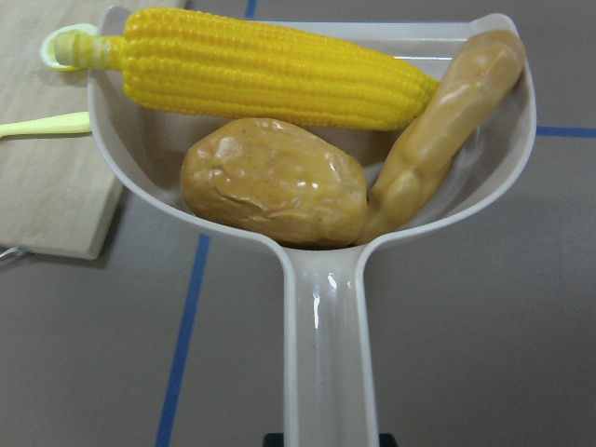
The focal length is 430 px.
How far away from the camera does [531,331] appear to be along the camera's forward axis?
312 millimetres

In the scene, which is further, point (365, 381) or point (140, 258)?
point (140, 258)

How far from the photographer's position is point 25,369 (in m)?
0.328

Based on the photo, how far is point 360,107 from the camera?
21.2 cm

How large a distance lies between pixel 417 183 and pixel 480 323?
0.541ft

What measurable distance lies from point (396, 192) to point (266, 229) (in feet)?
0.209

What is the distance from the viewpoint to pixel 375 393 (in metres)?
0.303

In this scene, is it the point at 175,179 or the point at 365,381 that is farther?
the point at 175,179

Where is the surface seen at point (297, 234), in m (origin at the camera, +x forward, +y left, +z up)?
(0.189, 0.000, -0.004)

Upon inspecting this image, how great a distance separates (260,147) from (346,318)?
0.283 feet

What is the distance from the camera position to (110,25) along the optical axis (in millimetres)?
208

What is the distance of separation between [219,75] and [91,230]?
0.732ft

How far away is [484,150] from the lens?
0.725 feet

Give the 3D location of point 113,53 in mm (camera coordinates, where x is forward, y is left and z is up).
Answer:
(191, 82, 76)

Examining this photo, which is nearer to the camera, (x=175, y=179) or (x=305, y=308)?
(x=305, y=308)

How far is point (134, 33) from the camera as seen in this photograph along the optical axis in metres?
0.187

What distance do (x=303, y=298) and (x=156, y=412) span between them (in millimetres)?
214

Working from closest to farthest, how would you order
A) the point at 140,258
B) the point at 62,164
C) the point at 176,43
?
the point at 176,43, the point at 140,258, the point at 62,164

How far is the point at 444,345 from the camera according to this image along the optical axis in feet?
1.027

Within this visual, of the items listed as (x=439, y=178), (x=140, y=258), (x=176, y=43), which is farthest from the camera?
(x=140, y=258)

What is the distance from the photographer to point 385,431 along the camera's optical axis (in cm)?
29.2

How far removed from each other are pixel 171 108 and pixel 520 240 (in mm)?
281

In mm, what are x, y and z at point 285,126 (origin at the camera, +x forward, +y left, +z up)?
(201, 6, 46)
